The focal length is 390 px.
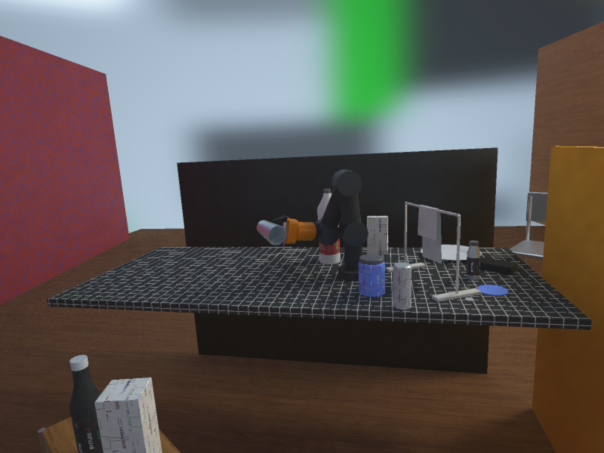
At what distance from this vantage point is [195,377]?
90.06 inches

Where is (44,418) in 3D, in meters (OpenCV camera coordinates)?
(-1.318, 0.982, 1.989)

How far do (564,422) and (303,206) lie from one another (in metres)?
1.506

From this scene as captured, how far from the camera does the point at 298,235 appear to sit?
1.432 meters

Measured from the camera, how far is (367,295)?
1.255m

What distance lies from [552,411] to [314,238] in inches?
49.62

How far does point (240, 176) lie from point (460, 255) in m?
1.250

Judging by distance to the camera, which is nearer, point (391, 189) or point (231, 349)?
point (391, 189)

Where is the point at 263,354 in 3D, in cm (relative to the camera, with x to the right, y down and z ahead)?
(-23.9, 80.3, 244.0)

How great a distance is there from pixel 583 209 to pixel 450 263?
1.597 feet

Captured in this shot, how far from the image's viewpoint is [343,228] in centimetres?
140.5

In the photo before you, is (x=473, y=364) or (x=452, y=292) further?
(x=473, y=364)

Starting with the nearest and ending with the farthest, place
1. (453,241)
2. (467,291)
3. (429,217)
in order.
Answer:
(467,291) < (429,217) < (453,241)

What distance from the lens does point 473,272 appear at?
1.362m

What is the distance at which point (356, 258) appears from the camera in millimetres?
1423

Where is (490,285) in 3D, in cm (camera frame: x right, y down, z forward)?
(63.0, 19.6, 130.1)

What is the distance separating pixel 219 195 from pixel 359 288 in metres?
1.269

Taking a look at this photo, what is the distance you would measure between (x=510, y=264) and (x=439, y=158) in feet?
2.461

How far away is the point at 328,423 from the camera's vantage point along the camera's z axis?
185.0 cm

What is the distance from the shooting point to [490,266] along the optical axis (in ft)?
4.730

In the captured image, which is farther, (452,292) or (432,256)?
(432,256)

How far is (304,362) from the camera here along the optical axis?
2378mm

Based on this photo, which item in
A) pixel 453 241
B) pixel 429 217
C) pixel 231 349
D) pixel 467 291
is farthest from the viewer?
pixel 231 349
